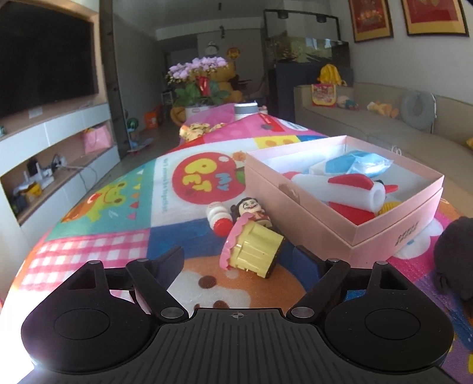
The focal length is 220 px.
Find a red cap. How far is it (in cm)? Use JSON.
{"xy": [222, 227], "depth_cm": 23.6}
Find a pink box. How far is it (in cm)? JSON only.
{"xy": [306, 220], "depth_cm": 18.4}
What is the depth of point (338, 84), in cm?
195.4
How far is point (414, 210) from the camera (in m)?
0.163
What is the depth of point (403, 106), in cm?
116.5
